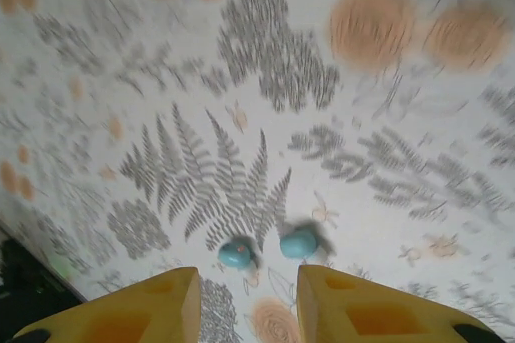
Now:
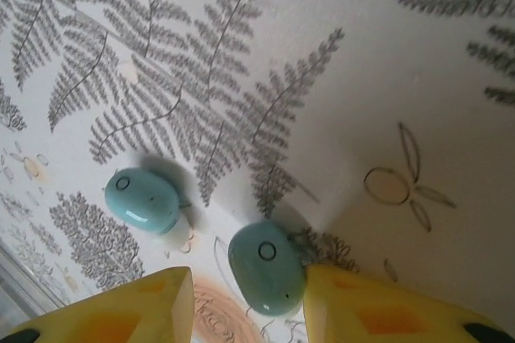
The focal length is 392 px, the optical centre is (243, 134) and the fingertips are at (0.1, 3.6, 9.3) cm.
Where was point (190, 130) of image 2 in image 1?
[251, 218]
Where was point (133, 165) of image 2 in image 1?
[228, 242]
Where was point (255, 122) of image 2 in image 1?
[273, 206]
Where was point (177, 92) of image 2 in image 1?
[244, 203]
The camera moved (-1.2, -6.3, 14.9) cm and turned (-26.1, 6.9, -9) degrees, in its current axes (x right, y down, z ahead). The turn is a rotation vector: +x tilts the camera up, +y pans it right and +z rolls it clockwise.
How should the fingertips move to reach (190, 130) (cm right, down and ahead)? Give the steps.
Same point in image 1: (251, 218)
Lens distortion: small
Without the rotation = (251, 218) rotated by (26.1, -6.9, 9) degrees = (204, 33)
Parallax in y = 33 - 130 = -97 px
Pixels from centre = 33 - 134 = -101 px
Depth = (focal length · move down - pixels from centre · move ahead) / parallax = (392 · (-6.3) - (-101) · 14.9) / (-97) = (-2469.6 - (-1504.9)) / (-97) = -964.7 / (-97) = 9.9 cm
Right of the camera = (x - centre x) · depth / focal length = (190 - 243) · 9.9 / 392 = -1.3 cm
Down from the camera = (y - centre y) · depth / focal length = (130 - 134) · 9.9 / 392 = -0.1 cm
From the fingertips = (right, down, depth) - fingertips = (-1.3, -0.1, 9.9) - (0.1, 3.6, 9.3) = (-1.4, -3.7, 0.6) cm
Between the fingers? no
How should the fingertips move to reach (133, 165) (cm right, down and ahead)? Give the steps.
Same point in image 1: (228, 242)
Lens distortion: small
Without the rotation = (228, 242) rotated by (26.1, -6.9, 9) degrees = (178, 53)
Parallax in y = 53 - 165 = -112 px
Pixels from centre = 53 - 134 = -81 px
Depth = (focal length · move down - pixels from centre · move ahead) / parallax = (392 · (-6.3) - (-81) · 14.9) / (-112) = (-2469.6 - (-1206.9)) / (-112) = -1262.7 / (-112) = 11.3 cm
Right of the camera = (x - centre x) · depth / focal length = (133 - 243) · 11.3 / 392 = -3.2 cm
Down from the camera = (y - centre y) · depth / focal length = (165 - 134) · 11.3 / 392 = 0.9 cm
From the fingertips = (right, down, depth) - fingertips = (-3.2, 0.9, 11.3) - (0.1, 3.6, 9.3) = (-3.3, -2.7, 2.0) cm
Between the fingers? no
